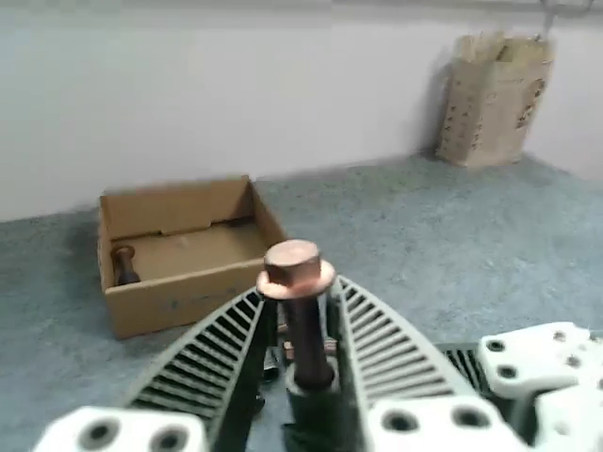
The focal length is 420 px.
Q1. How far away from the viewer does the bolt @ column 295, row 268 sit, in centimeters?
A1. ~11.3 cm

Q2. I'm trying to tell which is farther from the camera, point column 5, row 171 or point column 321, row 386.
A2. point column 5, row 171

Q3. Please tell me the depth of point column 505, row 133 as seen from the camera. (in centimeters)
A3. ~65.2 cm

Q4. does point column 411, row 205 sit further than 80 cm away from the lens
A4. no

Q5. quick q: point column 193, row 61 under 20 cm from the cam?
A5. no

